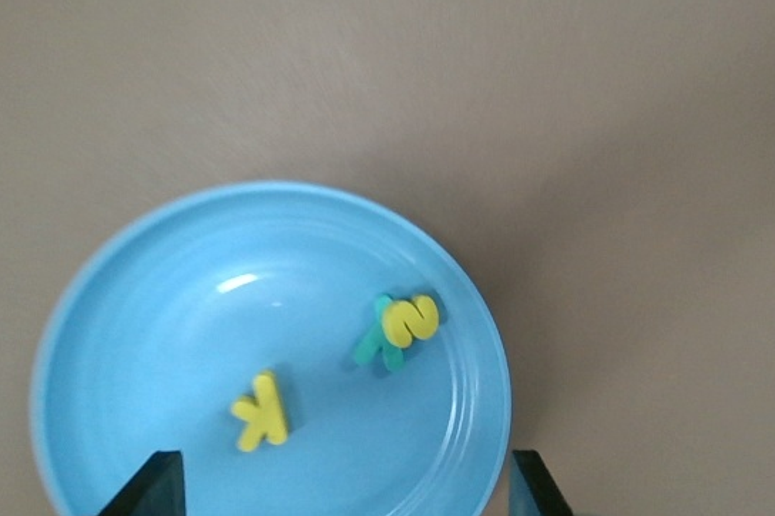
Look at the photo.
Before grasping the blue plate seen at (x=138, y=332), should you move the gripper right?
No.
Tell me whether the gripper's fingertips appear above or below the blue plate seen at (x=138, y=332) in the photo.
Below.
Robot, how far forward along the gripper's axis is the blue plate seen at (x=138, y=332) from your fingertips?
Roughly 0.080 metres.
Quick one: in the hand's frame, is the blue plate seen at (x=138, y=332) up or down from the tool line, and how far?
0.021 metres up.
